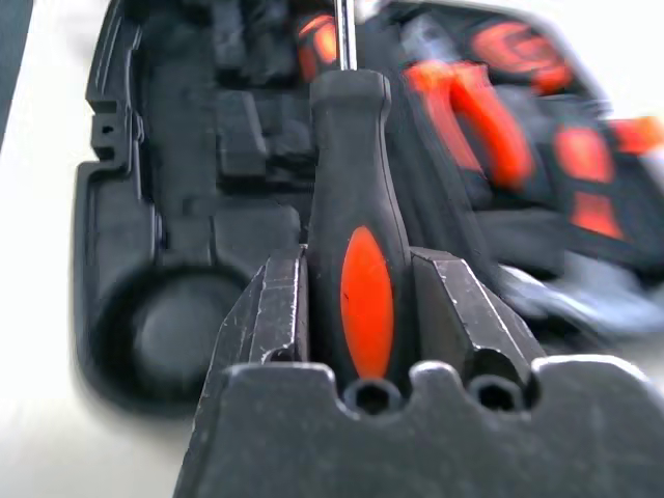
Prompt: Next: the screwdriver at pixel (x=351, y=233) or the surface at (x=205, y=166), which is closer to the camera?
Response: screwdriver at pixel (x=351, y=233)

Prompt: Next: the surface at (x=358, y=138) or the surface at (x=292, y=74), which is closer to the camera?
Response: surface at (x=358, y=138)

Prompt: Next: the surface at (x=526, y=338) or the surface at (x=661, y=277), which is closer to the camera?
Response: surface at (x=526, y=338)

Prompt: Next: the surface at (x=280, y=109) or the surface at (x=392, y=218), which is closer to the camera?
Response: surface at (x=392, y=218)

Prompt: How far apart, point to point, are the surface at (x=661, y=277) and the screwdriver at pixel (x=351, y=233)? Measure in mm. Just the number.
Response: 192

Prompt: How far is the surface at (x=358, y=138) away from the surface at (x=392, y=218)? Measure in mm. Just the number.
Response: 22

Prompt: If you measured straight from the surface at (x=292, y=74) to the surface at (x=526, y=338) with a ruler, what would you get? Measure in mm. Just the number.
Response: 194

